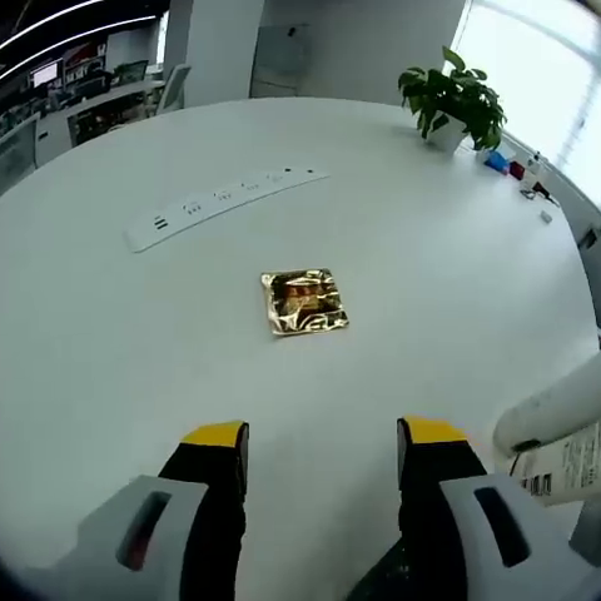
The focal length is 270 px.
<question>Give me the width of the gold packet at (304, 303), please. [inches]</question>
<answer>Approximately 2.4 in.</answer>
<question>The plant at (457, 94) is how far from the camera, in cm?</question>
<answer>Looks like 50.5 cm.</answer>
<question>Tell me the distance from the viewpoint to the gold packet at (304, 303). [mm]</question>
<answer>Around 218 mm.</answer>
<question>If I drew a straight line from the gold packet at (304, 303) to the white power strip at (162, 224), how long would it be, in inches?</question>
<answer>My estimate is 7.3 in.</answer>
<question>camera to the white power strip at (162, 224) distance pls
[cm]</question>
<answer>24.8 cm, roughly.</answer>
